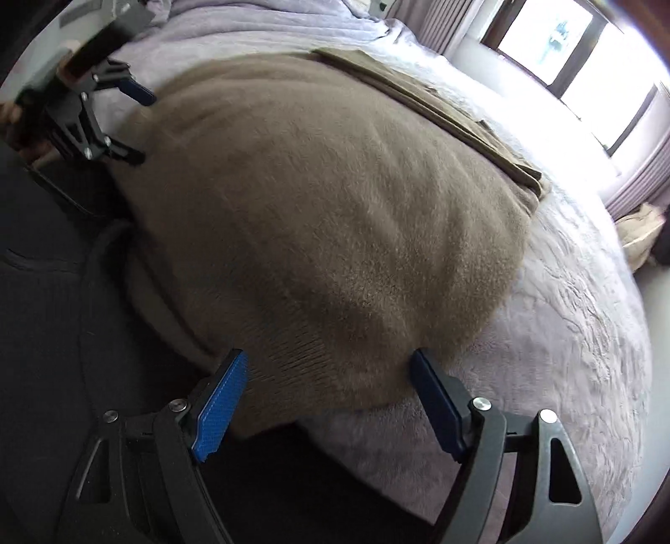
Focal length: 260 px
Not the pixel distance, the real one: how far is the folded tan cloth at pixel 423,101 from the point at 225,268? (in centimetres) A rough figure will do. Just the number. 30
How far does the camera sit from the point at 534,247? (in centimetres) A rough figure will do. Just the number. 18
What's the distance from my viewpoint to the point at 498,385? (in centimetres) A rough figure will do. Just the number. 12
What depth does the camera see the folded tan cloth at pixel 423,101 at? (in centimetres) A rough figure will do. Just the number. 24
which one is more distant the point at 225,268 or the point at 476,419 point at 225,268
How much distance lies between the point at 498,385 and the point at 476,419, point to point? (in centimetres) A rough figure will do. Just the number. 8
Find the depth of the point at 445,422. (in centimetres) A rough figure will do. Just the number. 7
